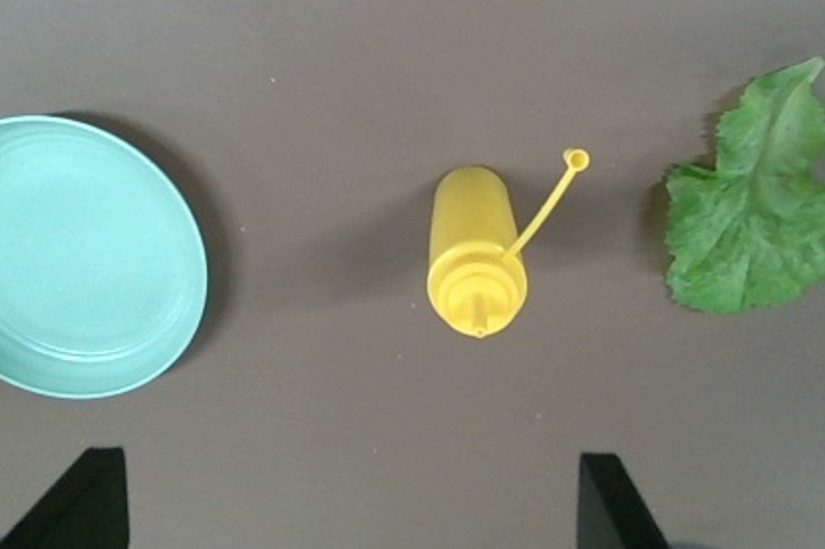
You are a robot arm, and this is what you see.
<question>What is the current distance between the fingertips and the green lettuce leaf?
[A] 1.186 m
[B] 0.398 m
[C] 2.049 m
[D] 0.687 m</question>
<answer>B</answer>
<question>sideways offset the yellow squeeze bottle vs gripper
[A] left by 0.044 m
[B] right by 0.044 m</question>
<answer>B</answer>
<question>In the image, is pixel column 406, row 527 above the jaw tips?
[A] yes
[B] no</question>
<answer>B</answer>
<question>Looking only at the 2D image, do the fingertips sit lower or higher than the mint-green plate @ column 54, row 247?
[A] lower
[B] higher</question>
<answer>A</answer>
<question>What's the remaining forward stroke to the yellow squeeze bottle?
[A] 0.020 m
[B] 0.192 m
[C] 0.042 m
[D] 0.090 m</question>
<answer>B</answer>
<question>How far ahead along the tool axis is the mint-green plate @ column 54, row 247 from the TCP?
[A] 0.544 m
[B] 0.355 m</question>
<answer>B</answer>
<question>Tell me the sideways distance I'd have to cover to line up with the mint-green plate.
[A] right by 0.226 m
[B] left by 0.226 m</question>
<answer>B</answer>
